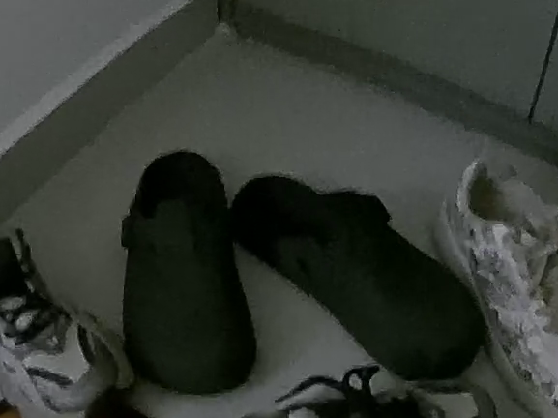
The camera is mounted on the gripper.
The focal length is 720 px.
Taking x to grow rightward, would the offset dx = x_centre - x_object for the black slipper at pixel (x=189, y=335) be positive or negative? positive
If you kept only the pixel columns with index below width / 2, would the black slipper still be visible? yes
